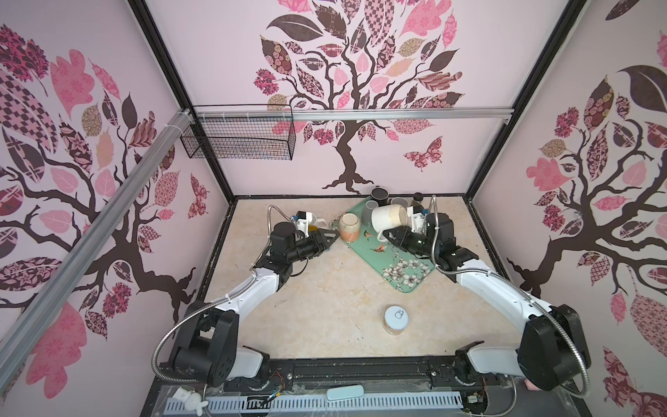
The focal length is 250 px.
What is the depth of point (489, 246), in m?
1.11
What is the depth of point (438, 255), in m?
0.65
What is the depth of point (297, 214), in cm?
79.0
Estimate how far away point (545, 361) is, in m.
0.41
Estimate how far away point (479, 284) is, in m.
0.55
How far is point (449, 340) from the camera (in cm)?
82.3
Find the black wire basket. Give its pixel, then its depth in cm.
(227, 127), 95.0 cm
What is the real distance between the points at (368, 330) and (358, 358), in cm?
9.0
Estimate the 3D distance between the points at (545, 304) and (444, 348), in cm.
44.1
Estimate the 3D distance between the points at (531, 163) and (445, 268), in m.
0.58
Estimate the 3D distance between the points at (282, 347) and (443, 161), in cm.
101.5
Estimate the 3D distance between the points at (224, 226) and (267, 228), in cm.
64.4
